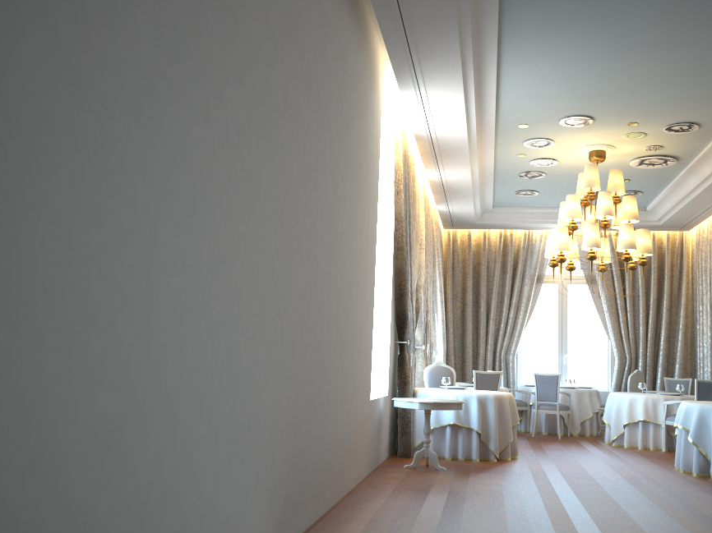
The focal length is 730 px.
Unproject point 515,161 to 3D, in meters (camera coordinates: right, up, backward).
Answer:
(2.44, 1.62, -11.17)

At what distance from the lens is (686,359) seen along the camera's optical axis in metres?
14.3

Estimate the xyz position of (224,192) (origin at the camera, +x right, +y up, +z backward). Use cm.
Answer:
(-60, 34, -335)

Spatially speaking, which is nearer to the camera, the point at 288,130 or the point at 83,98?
the point at 83,98

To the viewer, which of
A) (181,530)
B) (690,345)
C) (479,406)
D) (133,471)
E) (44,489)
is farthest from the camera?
(690,345)

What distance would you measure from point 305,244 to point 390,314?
4377 millimetres

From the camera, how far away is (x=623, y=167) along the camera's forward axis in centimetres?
1126

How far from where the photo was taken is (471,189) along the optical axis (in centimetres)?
1197

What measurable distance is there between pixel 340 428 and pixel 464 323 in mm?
9350

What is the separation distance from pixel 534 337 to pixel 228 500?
62.6 ft

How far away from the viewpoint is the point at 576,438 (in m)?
12.4

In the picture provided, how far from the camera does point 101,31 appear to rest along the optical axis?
7.51 feet

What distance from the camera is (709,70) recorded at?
24.7ft

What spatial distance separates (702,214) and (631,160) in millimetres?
3168

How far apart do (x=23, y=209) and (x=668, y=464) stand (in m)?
9.31

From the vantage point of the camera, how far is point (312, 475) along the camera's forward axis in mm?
5117

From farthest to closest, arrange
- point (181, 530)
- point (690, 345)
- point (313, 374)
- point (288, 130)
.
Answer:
point (690, 345) > point (313, 374) > point (288, 130) > point (181, 530)

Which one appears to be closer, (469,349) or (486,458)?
(486,458)

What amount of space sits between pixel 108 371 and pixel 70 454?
0.30 metres

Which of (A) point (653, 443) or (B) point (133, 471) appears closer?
(B) point (133, 471)

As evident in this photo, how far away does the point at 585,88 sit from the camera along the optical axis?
817 cm

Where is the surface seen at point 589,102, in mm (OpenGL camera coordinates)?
(2768, 1945, -8592)

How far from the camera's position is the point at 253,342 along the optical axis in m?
3.80
